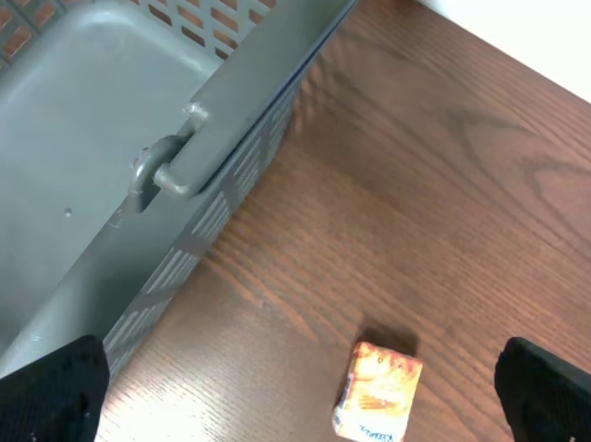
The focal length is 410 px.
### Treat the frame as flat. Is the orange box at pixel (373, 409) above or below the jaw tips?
Below

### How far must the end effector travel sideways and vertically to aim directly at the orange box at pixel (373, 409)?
Right: 5.8 cm, then down: 20.7 cm

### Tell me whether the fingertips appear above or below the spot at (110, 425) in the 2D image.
Above

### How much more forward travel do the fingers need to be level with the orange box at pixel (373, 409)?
15.1 cm

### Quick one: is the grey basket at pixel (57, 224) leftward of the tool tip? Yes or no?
Yes

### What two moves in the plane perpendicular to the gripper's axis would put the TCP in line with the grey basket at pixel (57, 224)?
Left: 21.2 cm, then down: 9.3 cm

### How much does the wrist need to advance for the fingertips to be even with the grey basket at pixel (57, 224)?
24.7 cm

